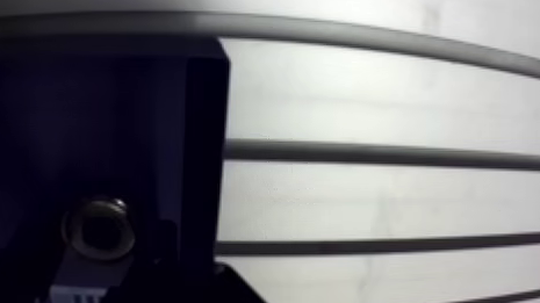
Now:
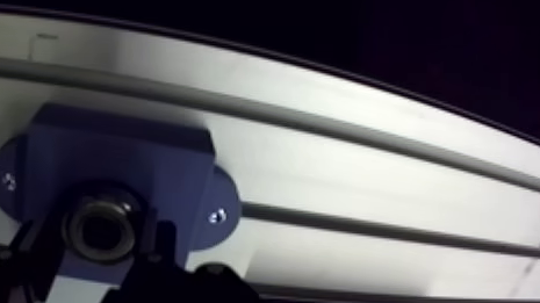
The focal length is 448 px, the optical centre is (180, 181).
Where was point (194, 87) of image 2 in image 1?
out of view
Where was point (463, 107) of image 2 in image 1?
out of view
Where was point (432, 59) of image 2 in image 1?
out of view
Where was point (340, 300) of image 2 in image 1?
[22, 34]
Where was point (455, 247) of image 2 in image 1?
out of view
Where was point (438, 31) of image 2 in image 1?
out of view
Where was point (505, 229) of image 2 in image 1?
out of view
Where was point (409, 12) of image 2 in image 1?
out of view
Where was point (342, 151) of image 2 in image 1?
out of view
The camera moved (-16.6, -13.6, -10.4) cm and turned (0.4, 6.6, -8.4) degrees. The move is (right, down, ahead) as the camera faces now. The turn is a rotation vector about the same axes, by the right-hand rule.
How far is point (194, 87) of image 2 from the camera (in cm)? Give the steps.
Match in image 1: out of view, so can't triangulate
Depth ≈ 18.6 cm
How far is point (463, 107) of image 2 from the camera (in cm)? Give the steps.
Match in image 1: out of view, so can't triangulate
Depth ≈ 19.5 cm
